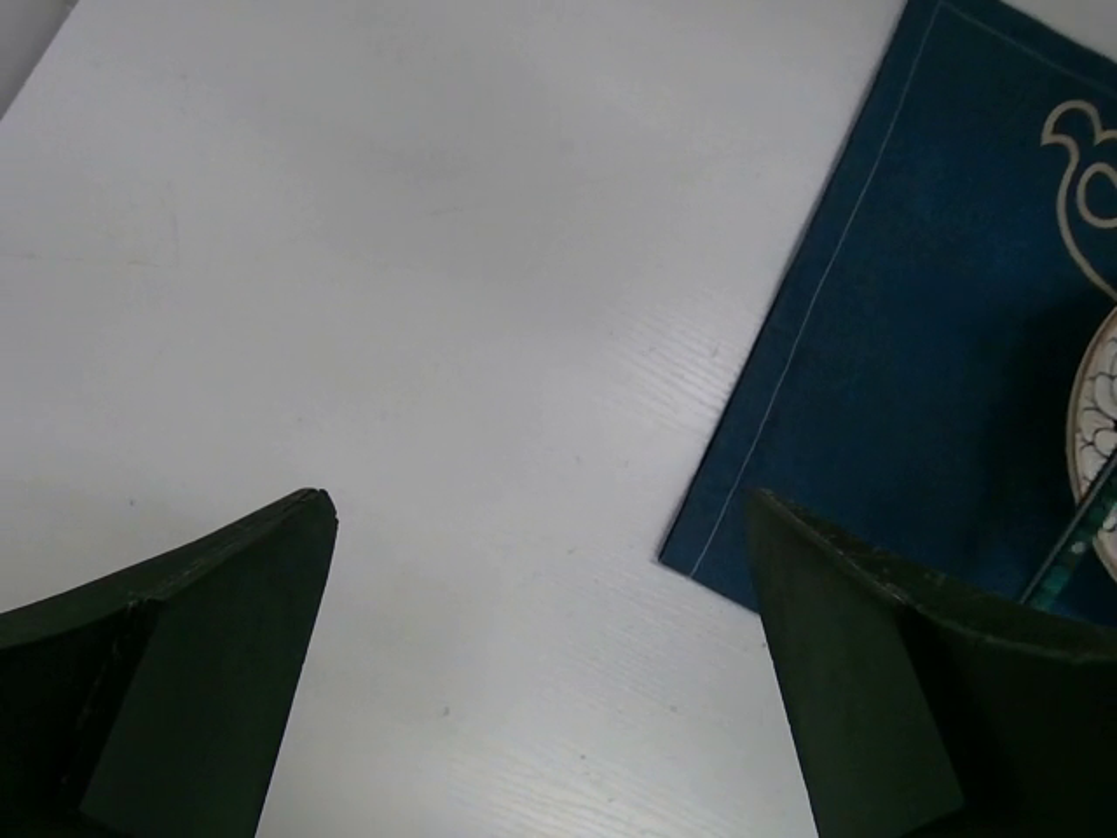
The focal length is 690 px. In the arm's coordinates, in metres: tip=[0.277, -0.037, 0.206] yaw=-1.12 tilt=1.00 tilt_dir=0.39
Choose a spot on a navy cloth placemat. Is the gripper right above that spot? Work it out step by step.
Navy cloth placemat: pixel (897, 402)
Going straight down, the gripper lands at: (512, 504)
Error right in the picture: about 0.205 m
Error up in the picture: about 0.053 m
Picture right, in the arm's axes = (cos(yaw), sin(yaw)) = (cos(-1.12), sin(-1.12)) = (0.436, -0.900)
Picture up, in the arm's axes = (-sin(yaw), cos(yaw)) = (0.900, 0.436)
Move = error right * picture right + error up * picture up = 0.205 * (0.436, -0.900) + 0.053 * (0.900, 0.436) = (0.137, -0.161) m
New position = tip + move = (0.277, -0.037) + (0.137, -0.161) = (0.414, -0.198) m
Distance to move = sqrt(0.137^2 + (-0.161)^2) = 0.211 m
Lined up (within 0.02 m)? 0.211 >= 0.02, so no
